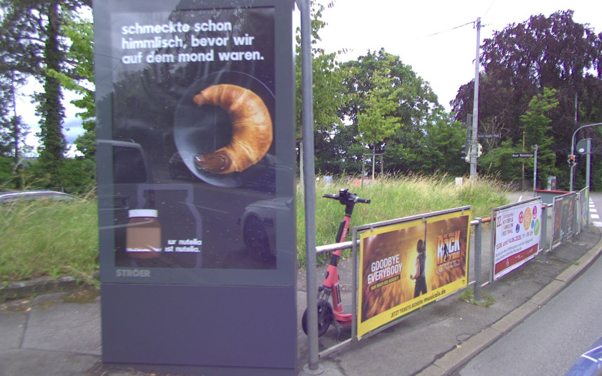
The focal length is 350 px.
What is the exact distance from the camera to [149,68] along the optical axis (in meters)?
2.43

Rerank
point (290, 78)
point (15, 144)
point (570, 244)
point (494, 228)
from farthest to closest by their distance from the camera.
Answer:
point (15, 144), point (570, 244), point (494, 228), point (290, 78)

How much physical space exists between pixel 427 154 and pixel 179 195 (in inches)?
1248

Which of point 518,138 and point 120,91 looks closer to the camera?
point 120,91

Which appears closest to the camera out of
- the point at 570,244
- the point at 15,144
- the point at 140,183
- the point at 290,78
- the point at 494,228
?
the point at 290,78

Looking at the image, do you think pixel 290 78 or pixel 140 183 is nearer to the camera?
pixel 290 78

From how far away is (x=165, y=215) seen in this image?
2.49 metres

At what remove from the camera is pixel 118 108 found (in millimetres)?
2495

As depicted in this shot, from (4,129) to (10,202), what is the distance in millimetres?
53131

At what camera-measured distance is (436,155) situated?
100 feet

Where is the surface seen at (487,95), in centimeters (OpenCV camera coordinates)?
(1849, -883, 3436)

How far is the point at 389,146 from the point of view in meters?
29.9

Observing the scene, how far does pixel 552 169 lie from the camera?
30.6m

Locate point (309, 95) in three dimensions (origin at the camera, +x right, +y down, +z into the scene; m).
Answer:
(0.07, -0.67, 2.65)

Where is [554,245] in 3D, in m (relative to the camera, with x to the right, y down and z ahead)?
(4.43, 0.96, 6.09)

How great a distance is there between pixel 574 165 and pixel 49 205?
35.6 meters

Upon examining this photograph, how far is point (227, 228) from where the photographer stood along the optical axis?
493 cm

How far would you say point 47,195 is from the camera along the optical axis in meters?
5.07

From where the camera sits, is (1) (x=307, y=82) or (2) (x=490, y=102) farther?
(2) (x=490, y=102)

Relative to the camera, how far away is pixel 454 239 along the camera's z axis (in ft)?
23.6

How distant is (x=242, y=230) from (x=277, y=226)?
0.54 meters

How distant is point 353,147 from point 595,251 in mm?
24732

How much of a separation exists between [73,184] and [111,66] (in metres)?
3.48
